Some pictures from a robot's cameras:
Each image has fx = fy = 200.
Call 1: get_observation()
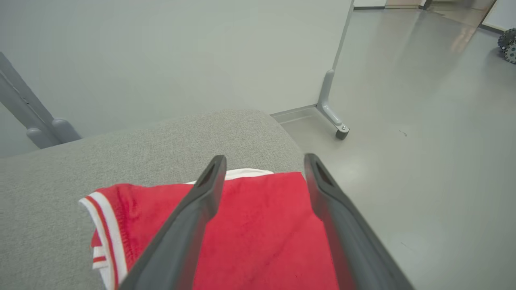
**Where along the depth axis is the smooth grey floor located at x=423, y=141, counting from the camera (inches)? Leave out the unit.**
35.8

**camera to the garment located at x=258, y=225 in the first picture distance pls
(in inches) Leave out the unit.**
7.9

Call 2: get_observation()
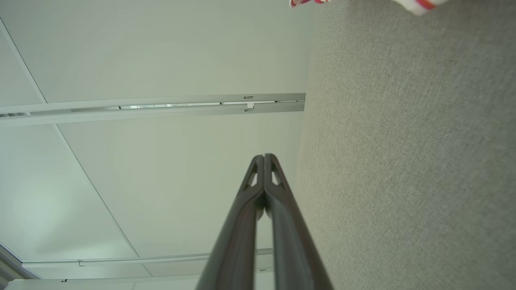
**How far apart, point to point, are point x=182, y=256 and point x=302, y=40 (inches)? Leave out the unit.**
49.7

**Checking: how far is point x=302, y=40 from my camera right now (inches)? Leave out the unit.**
26.2

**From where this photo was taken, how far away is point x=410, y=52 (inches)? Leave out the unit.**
5.7

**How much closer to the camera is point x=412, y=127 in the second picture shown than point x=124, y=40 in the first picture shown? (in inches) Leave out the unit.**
13.7

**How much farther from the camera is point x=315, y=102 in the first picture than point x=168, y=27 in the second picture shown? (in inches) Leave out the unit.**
11.7

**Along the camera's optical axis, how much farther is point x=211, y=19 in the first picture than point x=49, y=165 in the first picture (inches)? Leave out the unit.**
10.6

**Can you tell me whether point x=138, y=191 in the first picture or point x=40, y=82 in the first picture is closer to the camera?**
point x=138, y=191 in the first picture

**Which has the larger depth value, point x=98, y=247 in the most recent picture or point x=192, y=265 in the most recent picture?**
point x=192, y=265 in the most recent picture

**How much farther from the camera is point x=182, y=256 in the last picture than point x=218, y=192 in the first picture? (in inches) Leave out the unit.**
41.5

